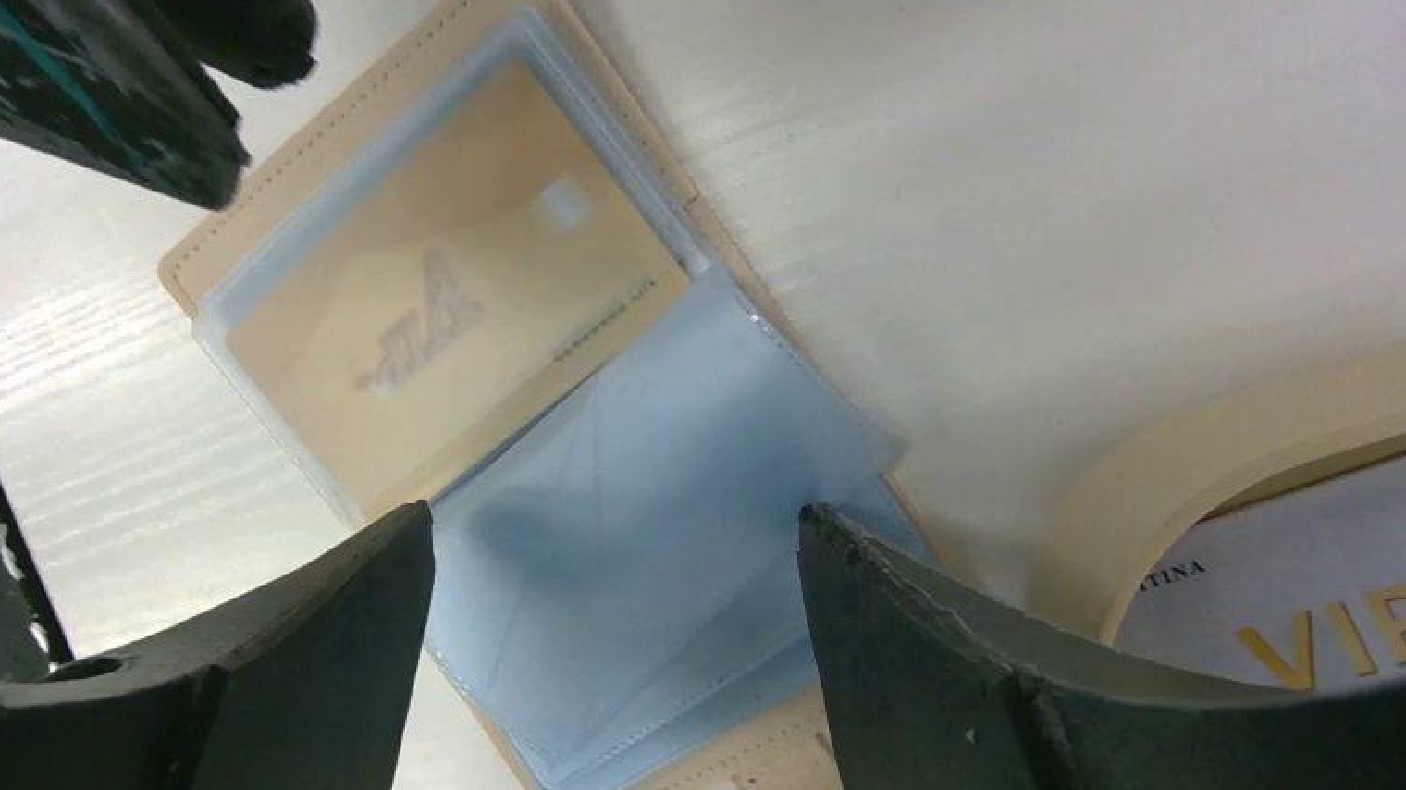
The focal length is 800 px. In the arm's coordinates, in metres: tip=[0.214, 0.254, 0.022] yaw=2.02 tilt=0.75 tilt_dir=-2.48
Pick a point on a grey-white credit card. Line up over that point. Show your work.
Grey-white credit card: at (1305, 602)
Going straight down, the gripper lands at: (620, 509)
Error right in the image ≈ 0.112 m
Error up in the image ≈ -0.006 m
Image right, in the arm's axes = (cos(yaw), sin(yaw)) = (cos(2.02), sin(2.02)) = (-0.434, 0.901)
Image up, in the arm's axes = (-sin(yaw), cos(yaw)) = (-0.901, -0.434)
Move = error right * image right + error up * image up = 0.112 * (-0.434, 0.901) + (-0.006) * (-0.901, -0.434) = (-0.043, 0.104) m
New position = tip + move = (0.214, 0.254) + (-0.043, 0.104) = (0.171, 0.358) m
Length of the move = sqrt((-0.043)^2 + 0.104^2) = 0.113 m
Lined up already (within 0.02 m)? 0.113 >= 0.02, so no
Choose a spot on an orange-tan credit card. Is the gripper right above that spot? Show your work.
Orange-tan credit card: at (452, 315)
Going straight down, the gripper lands at: (620, 509)
Error right in the image ≈ -0.033 m
Error up in the image ≈ 0.037 m
Image right, in the arm's axes = (cos(yaw), sin(yaw)) = (cos(2.02), sin(2.02)) = (-0.434, 0.901)
Image up, in the arm's axes = (-sin(yaw), cos(yaw)) = (-0.901, -0.434)
Move = error right * image right + error up * image up = -0.033 * (-0.434, 0.901) + 0.037 * (-0.901, -0.434) = (-0.019, -0.046) m
New position = tip + move = (0.214, 0.254) + (-0.019, -0.046) = (0.195, 0.208) m
Length of the move = sqrt((-0.019)^2 + (-0.046)^2) = 0.050 m
Lined up (within 0.02 m)? 0.050 >= 0.02, so no
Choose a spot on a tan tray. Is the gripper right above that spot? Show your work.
Tan tray: at (1136, 500)
Going straight down, the gripper lands at: (620, 509)
Error right in the image ≈ 0.082 m
Error up in the image ≈ 0.011 m
Image right, in the arm's axes = (cos(yaw), sin(yaw)) = (cos(2.02), sin(2.02)) = (-0.434, 0.901)
Image up, in the arm's axes = (-sin(yaw), cos(yaw)) = (-0.901, -0.434)
Move = error right * image right + error up * image up = 0.082 * (-0.434, 0.901) + 0.011 * (-0.901, -0.434) = (-0.045, 0.069) m
New position = tip + move = (0.214, 0.254) + (-0.045, 0.069) = (0.169, 0.323) m
Length of the move = sqrt((-0.045)^2 + 0.069^2) = 0.082 m
Lined up (within 0.02 m)? 0.082 >= 0.02, so no
